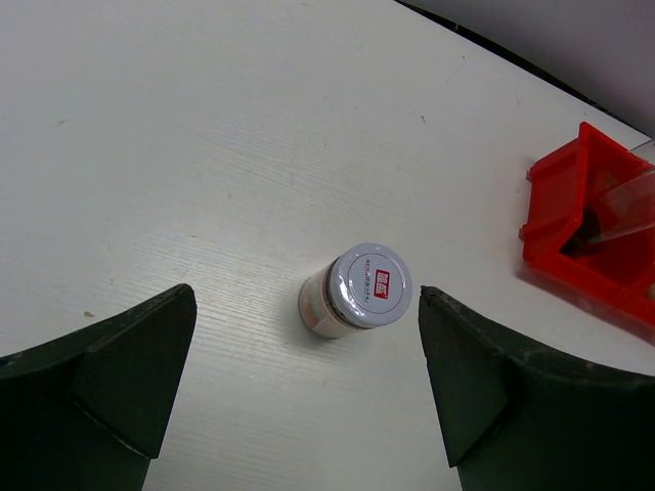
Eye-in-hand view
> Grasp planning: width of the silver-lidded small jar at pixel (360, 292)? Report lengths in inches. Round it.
2
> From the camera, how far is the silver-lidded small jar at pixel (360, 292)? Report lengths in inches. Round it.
11
